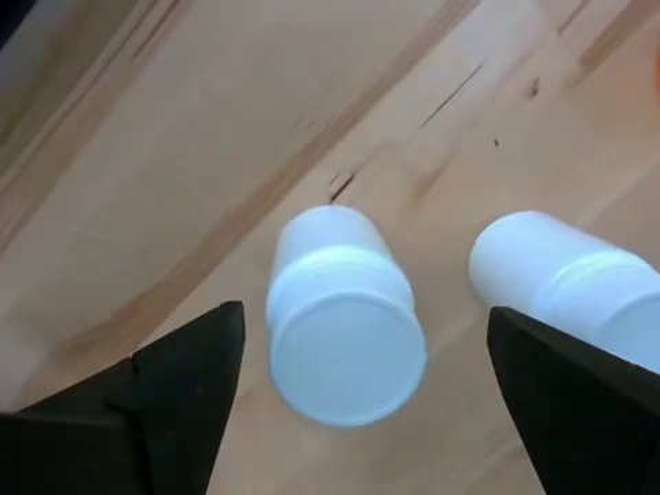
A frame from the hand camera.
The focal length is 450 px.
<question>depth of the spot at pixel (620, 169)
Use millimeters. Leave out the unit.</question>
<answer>159</answer>
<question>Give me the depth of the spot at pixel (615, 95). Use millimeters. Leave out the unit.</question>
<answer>152</answer>
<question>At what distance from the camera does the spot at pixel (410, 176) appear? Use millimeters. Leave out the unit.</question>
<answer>156</answer>
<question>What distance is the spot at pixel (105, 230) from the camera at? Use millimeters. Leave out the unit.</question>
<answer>155</answer>
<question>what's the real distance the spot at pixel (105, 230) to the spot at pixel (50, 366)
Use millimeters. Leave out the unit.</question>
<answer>61</answer>
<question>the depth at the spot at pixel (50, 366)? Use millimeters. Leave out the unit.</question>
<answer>170</answer>
